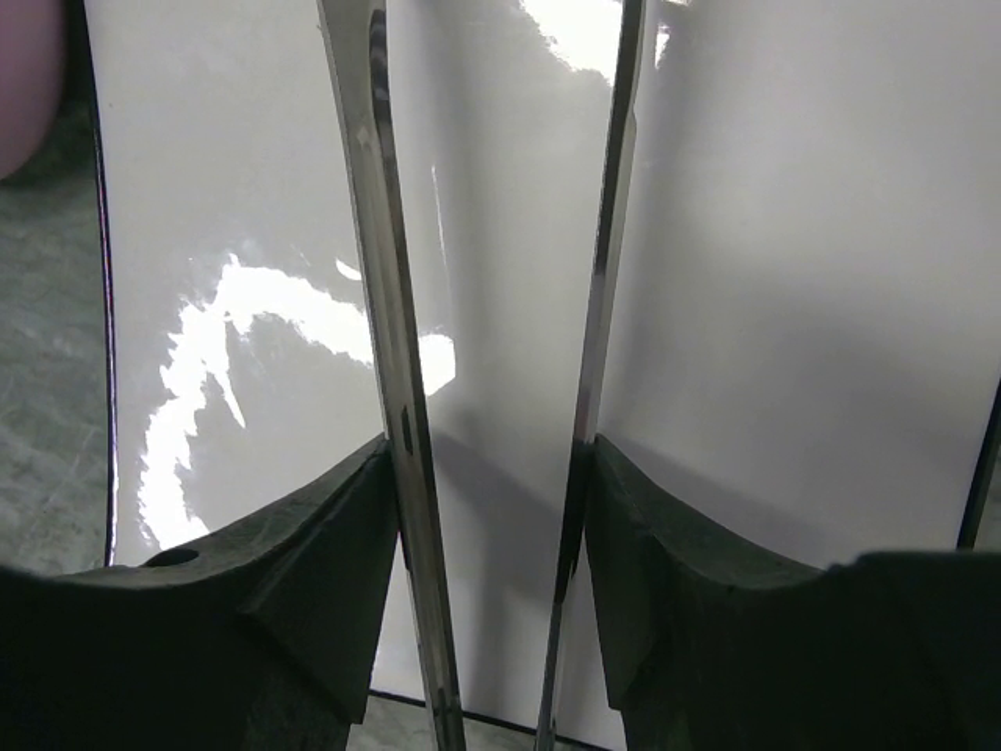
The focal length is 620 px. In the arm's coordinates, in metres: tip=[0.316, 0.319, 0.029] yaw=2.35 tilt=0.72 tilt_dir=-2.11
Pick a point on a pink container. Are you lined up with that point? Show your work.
Pink container: at (33, 35)
Going straight down, the gripper lands at: (493, 444)
Error right in the picture ~ -0.103 m
Error up in the picture ~ 0.096 m
Picture right, in the arm's axes = (cos(yaw), sin(yaw)) = (cos(2.35), sin(2.35)) = (-0.703, 0.711)
Picture up, in the arm's axes = (-sin(yaw), cos(yaw)) = (-0.711, -0.703)
Move = error right * picture right + error up * picture up = -0.103 * (-0.703, 0.711) + 0.096 * (-0.711, -0.703) = (0.004, -0.141) m
Target = tip + move = (0.316, 0.319) + (0.004, -0.141) = (0.320, 0.178) m
Length of the move = sqrt(0.004**2 + (-0.141)**2) = 0.141 m
Lined up (within 0.02 m)? 0.141 >= 0.02, so no
